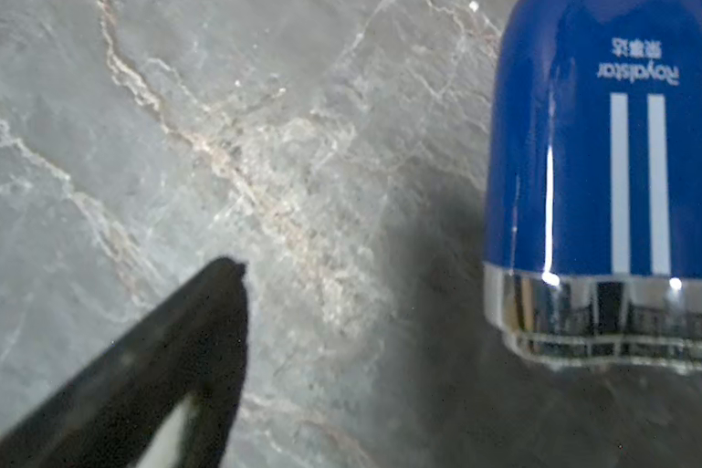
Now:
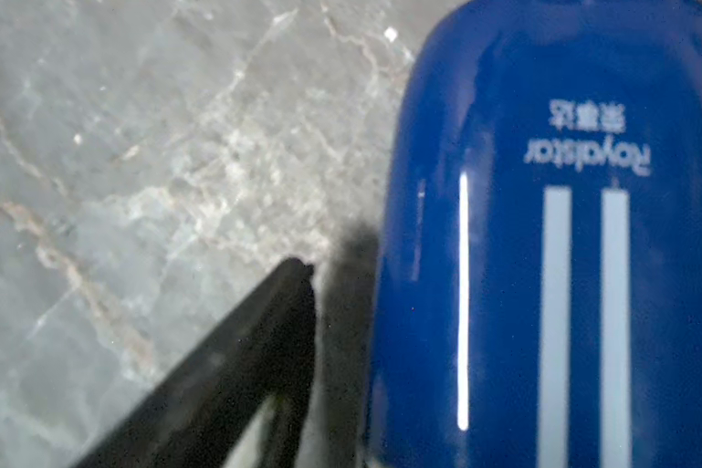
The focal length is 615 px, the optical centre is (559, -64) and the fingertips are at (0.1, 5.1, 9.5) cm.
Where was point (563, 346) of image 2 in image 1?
[625, 189]
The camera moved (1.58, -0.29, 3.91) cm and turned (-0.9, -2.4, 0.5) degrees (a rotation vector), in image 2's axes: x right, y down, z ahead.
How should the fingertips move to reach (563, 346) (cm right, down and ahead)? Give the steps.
In image 1: (625, 189)
Lens distortion: small
With the camera's turn undone = (625, 189) rotated by (0.9, 2.4, -0.5) degrees = (653, 178)
Disparity in y = 178 - 346 = -168 px
Pixels from centre = 178 - (-64) = 242 px
Depth = (focal length * move down - pixels from centre * move ahead) / disparity = (615 * (-0.29) - 242 * 3.91) / (-168) = (-178.35 - 946.22) / (-168) = -1124.57 / (-168) = 6.7 cm
Right of the camera: about 0.0 cm
Down from the camera: about 4.2 cm
From the fingertips = (right, down, depth) - fingertips = (0.0, 4.2, 6.7) - (0.1, 5.1, 9.5) = (-0.1, -0.9, -2.8) cm
Between the fingers? no
